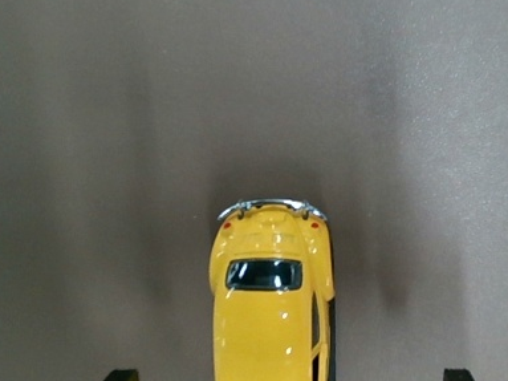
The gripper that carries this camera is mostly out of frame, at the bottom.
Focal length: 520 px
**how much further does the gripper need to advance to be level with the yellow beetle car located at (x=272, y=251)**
0.5 cm.

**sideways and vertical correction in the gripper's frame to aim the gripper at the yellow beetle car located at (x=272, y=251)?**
Left 0.7 cm / up 4.1 cm.

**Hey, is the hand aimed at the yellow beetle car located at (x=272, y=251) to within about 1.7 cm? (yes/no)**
No.

